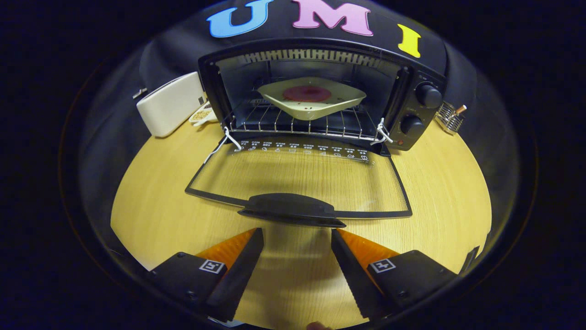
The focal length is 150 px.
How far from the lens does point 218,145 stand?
0.255 m

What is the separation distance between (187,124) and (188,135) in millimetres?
71

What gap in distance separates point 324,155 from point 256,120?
0.134 metres

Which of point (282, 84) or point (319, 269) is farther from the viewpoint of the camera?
point (282, 84)

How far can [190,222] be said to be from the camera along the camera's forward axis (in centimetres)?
16.5

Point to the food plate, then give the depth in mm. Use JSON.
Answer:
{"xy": [311, 99], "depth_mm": 211}

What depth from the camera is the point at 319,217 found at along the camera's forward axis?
5.57 inches

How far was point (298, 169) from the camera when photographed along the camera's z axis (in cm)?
21.9

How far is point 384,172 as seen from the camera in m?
0.214

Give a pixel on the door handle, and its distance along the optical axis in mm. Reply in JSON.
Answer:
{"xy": [291, 208], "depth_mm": 147}

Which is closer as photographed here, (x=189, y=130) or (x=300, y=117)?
(x=300, y=117)

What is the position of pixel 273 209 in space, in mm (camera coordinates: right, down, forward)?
(-24, 44, 146)

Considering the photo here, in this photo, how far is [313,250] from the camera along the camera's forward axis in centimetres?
14.9

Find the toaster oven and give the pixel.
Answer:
(411, 87)

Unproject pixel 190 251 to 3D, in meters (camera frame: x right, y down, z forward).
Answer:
(-0.150, 0.130, 0.138)

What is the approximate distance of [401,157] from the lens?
24.0 cm

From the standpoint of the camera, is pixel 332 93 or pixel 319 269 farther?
pixel 332 93

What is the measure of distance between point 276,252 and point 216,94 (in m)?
0.254

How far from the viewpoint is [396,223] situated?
0.166 m

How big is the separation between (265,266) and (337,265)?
83mm
